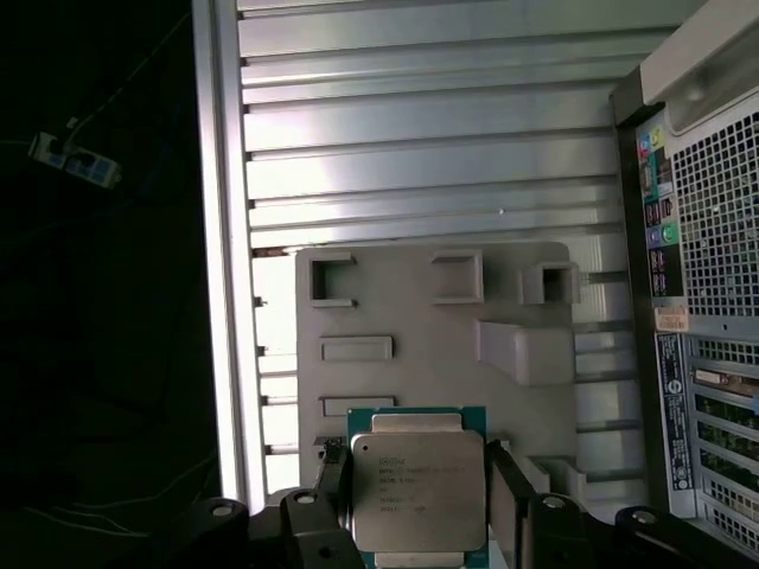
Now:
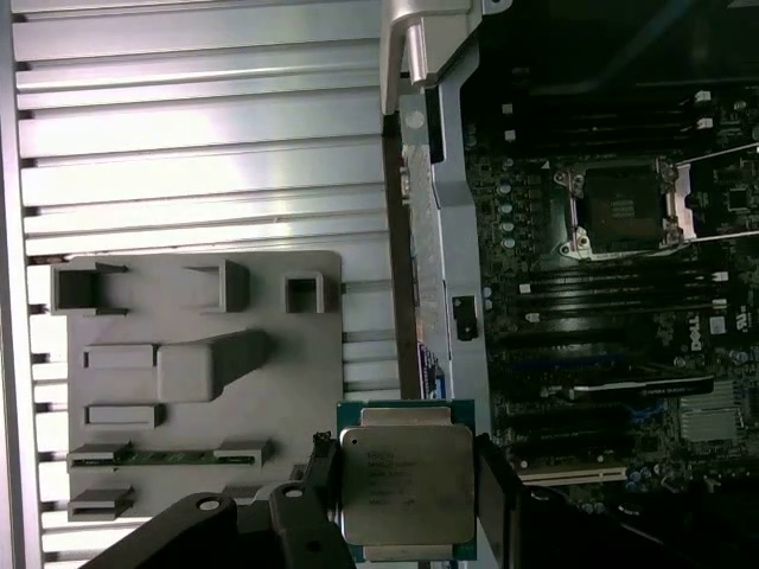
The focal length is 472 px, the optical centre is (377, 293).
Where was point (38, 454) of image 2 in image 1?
[264, 447]
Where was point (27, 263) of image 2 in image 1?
[252, 256]
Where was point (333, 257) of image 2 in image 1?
[562, 248]
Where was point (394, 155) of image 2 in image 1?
[630, 147]
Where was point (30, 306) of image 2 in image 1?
[254, 299]
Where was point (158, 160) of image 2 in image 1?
[383, 152]
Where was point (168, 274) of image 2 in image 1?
[399, 266]
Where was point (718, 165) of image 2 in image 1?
out of view
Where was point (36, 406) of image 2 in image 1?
[261, 398]
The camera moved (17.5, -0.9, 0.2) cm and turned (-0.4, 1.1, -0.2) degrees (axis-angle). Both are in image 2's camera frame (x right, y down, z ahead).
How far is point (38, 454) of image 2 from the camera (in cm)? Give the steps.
In image 1: (264, 447)
Lens distortion: small
Corrected for the turn = (264, 447) rotated by (0.4, -1.1, 0.2) degrees = (254, 444)
Disparity in x = 254 - 38 = 216 px
Pixels from centre = 254 - 377 = -123 px
Depth = (focal length × move right - pixels from centre × move ahead) / disparity = (472 × 17.5 - (-123) × 0.2) / 216 = (8260 - (-24.6)) / 216 = 8284.6 / 216 = 38.4 cm
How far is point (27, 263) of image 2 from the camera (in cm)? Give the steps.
In image 1: (252, 256)
Lens distortion: small
Corrected for the turn = (252, 256) rotated by (0.4, -1.1, 0.2) degrees = (242, 252)
Disparity in x = 242 - 27 = 215 px
Pixels from centre = 242 - 377 = -135 px
Depth = (focal length × move right - pixels from centre × move ahead) / disparity = (472 × 17.5 - (-135) × 0.2) / 215 = (8260 - (-27)) / 215 = 8287 / 215 = 38.5 cm
